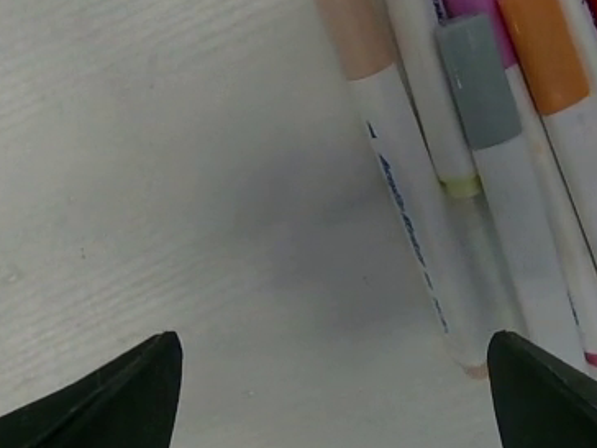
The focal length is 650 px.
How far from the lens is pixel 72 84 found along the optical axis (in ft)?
0.560

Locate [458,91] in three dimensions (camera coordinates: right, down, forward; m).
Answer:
(0.039, -0.032, 0.156)

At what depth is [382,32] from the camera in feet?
0.525

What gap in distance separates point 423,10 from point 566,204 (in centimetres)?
6.3

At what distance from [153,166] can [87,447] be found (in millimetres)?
97

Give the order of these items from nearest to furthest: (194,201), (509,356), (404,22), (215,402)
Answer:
(509,356) → (404,22) → (194,201) → (215,402)

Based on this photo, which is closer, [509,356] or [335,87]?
[509,356]

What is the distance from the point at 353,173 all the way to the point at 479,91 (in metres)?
0.040

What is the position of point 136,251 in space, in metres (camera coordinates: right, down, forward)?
(-0.045, 0.008, 0.186)

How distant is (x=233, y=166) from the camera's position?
0.577ft

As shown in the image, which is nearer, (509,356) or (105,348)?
(509,356)

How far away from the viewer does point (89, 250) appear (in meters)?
0.186

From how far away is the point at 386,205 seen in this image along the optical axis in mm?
178

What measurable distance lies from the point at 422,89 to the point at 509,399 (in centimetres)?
7.8

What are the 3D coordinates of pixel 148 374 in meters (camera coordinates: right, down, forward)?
(-0.028, 0.028, 0.121)

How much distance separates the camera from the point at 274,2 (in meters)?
0.162

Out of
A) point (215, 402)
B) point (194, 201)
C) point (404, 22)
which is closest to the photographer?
point (404, 22)

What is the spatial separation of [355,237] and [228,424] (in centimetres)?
7.4

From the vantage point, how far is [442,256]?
176 mm

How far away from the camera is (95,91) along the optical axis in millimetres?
171

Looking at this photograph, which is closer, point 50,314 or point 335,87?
point 335,87

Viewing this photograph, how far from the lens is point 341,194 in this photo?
177mm

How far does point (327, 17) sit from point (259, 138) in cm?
3.6
